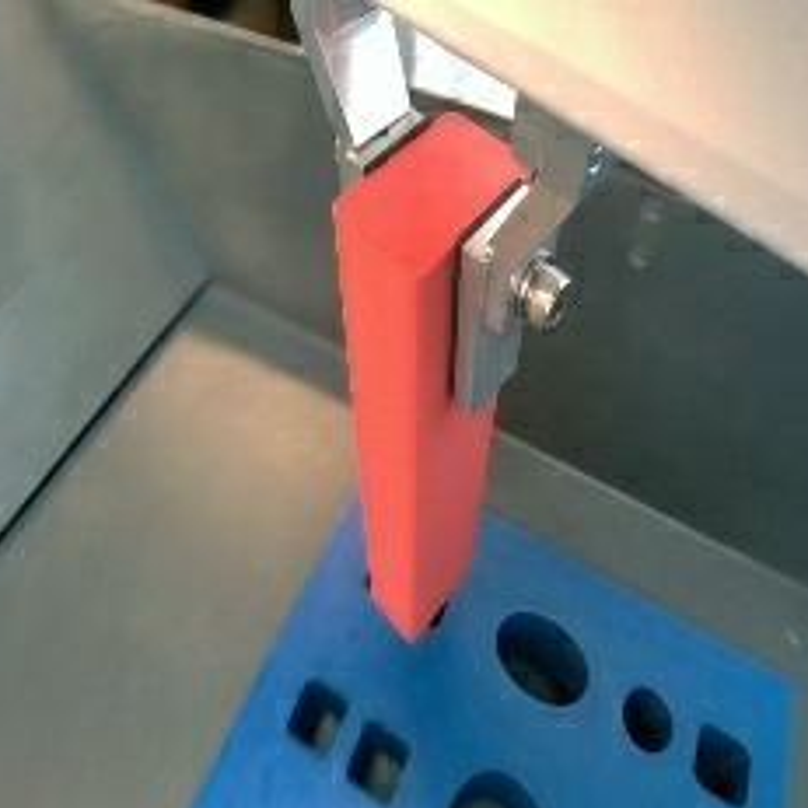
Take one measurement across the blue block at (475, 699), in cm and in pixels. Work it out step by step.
Actual span ≈ 25.2 cm
Edge pixels: (250, 699), (788, 699)
Span in the image = 788 − 250 = 538 px
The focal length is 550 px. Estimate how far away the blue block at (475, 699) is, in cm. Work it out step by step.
Depth = focal length × actual span / span in the image = 550 × 25.2 / 538 = 25.8 cm
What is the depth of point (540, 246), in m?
0.106
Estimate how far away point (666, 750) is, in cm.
24.3
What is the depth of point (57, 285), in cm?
38.4
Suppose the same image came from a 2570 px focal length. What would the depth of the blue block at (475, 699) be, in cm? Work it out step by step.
Depth = focal length × actual span / span in the image = 2570 × 25.2 / 538 = 120.4 cm
